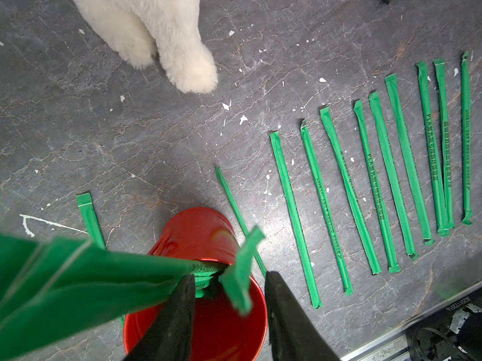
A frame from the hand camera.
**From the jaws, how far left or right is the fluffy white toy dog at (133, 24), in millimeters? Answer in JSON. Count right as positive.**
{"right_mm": -84}

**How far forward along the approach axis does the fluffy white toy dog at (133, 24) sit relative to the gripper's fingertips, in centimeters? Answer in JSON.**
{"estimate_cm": 14.8}

